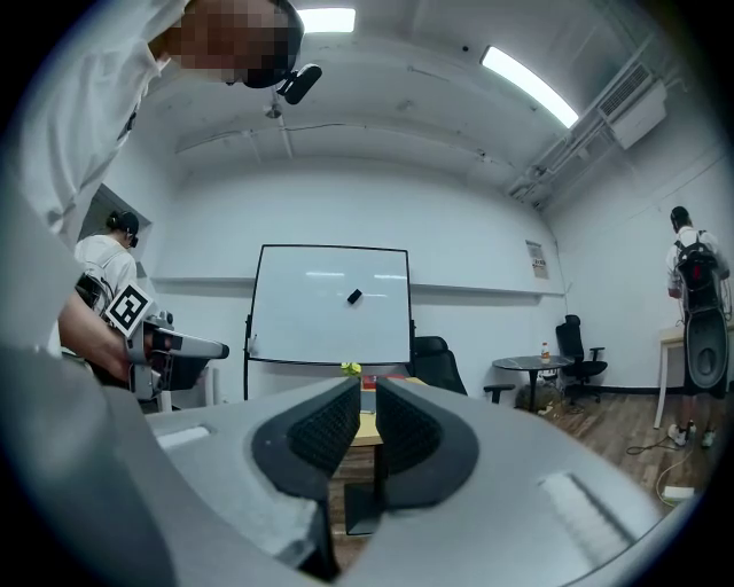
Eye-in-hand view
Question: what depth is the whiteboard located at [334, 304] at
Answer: 1.24 m.

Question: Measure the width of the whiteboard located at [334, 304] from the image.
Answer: 1.20 m.

